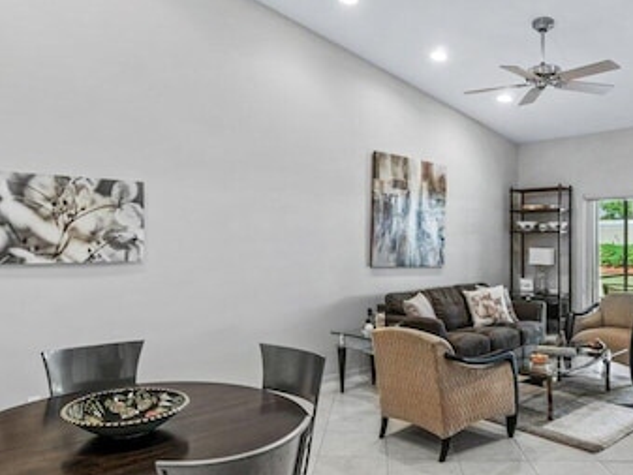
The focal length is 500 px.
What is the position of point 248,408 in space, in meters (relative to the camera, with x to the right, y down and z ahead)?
(-0.26, 0.68, 2.02)

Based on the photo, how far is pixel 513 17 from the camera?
161 inches

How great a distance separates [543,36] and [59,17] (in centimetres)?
374

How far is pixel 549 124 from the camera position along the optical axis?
6.52m

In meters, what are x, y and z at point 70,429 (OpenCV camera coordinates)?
(-0.86, 0.68, 1.85)

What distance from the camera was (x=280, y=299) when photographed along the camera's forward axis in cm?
468

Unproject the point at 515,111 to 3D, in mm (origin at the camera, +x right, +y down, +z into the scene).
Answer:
(2563, -1602, 6258)

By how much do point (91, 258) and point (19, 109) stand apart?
1040mm

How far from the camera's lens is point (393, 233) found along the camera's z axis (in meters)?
5.65

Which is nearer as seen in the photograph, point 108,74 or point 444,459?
point 444,459

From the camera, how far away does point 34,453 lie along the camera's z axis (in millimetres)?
1638

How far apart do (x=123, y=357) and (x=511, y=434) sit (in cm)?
269

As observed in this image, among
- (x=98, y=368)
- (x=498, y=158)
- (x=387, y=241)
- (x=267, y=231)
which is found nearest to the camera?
(x=98, y=368)

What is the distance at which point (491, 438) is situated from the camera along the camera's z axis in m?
3.54

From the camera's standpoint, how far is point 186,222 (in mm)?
4121

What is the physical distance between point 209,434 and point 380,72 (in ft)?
15.4

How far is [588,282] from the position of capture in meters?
6.62

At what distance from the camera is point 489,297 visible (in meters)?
5.84

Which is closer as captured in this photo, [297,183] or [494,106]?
[297,183]

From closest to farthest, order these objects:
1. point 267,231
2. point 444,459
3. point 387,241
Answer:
point 444,459 < point 267,231 < point 387,241

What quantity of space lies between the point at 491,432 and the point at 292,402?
7.41 ft

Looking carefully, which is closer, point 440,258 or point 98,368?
point 98,368

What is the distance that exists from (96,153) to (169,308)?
4.12ft
